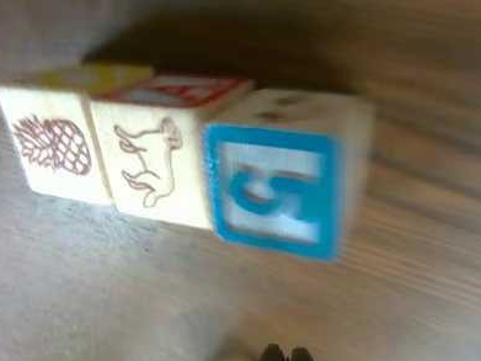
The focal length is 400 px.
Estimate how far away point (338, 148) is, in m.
0.077
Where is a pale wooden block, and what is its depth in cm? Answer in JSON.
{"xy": [43, 99], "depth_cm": 9.6}
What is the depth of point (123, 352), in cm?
20.5
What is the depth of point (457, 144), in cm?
9.8
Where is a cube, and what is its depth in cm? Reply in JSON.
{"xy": [289, 139], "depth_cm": 7.9}
